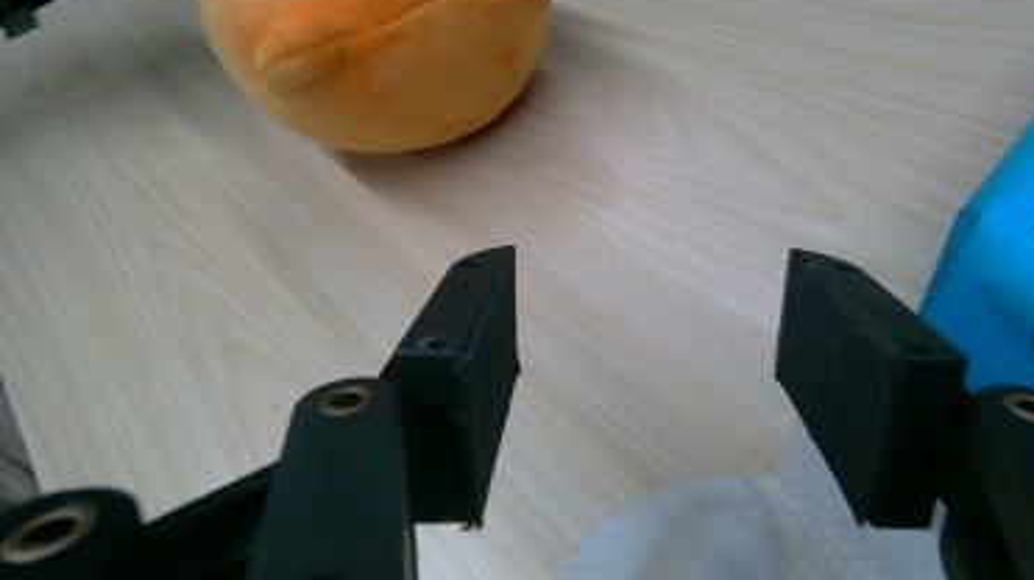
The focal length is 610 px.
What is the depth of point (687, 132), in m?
0.239
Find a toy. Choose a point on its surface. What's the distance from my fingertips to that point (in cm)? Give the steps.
Where the fingertips would meet: pixel (638, 283), depth: about 11.2 cm
Toy: pixel (374, 12), depth: about 19.8 cm
Forward = object depth - fingertip depth = 19.8 - 11.2 = 8.6 cm
Right of the fingertips: about -8.0 cm
Down from the fingertips: about -8.4 cm
Total distance = sqrt(forward^2 + right^2 + down^2) = sqrt(8.6^2 + (-8.0)^2 + (-8.4)^2) = 14.4 cm
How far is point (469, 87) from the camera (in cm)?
22.8
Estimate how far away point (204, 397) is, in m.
0.207
